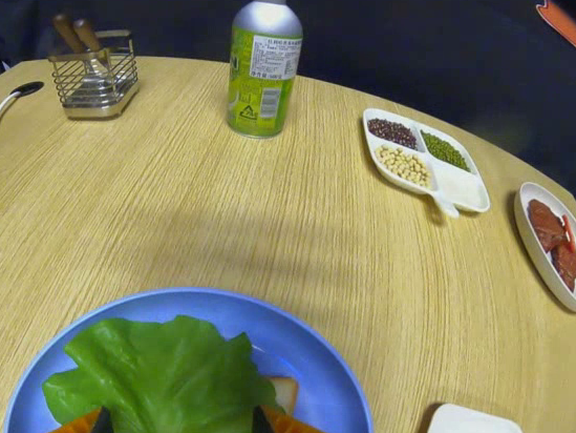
Between the leafy greens seen at (x=168, y=421) and the blue plate seen at (x=321, y=369), how far is it? Tell me briefly. Answer: Somewhere around 9.7 cm.
From where this photo was taken, how far away is the divided white dish seen at (x=432, y=156)? Tell me briefly. Answer: About 38.8 cm.
The divided white dish seen at (x=432, y=156) to the spot at (x=39, y=265), how far? Tell me briefly. Answer: Around 42.8 cm.
Determine whether the wooden table seen at (x=174, y=209) is positioned farther from the camera than the spot at (x=163, y=356). True or false? Answer: True.
Q: distance between the silver bottle seen at (x=265, y=60) and the spot at (x=167, y=240)? Tell me briefly. Answer: Around 20.3 cm.
Which is further off, the silver bottle seen at (x=265, y=60) or the spot at (x=123, y=254)? Answer in a sentence. Answer: The silver bottle seen at (x=265, y=60) is further.
Is the blue plate seen at (x=321, y=369) in excess of 30 cm from the lens? True or false? Answer: False.
